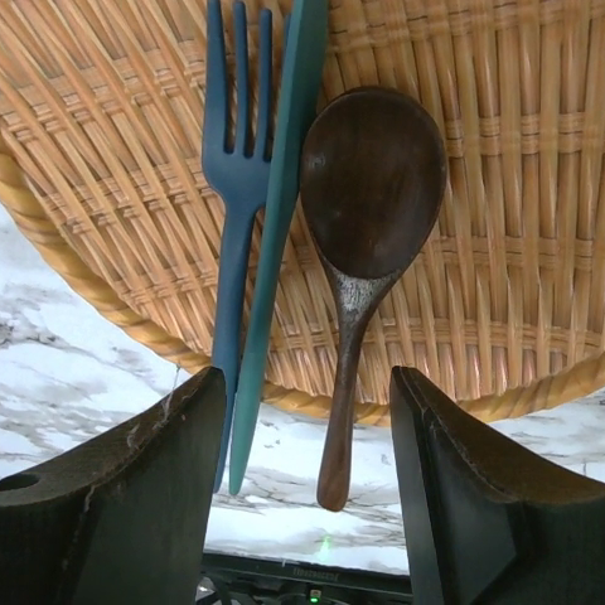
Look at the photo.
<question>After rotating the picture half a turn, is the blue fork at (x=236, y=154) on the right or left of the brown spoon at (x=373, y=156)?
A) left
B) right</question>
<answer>B</answer>
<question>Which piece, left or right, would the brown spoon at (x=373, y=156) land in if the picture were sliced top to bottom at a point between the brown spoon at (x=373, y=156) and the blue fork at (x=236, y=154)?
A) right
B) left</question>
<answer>A</answer>
